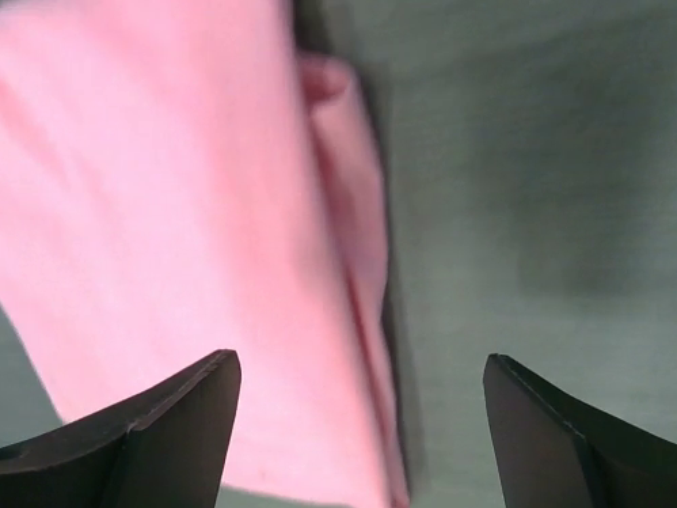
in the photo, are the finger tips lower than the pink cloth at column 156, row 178 Yes.
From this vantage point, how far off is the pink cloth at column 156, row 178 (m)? That's 0.197 meters.
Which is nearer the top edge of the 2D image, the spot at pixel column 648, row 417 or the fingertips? The fingertips are closer to the top edge than the spot at pixel column 648, row 417.
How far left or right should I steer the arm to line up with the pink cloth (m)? 0.076 meters left, approximately.
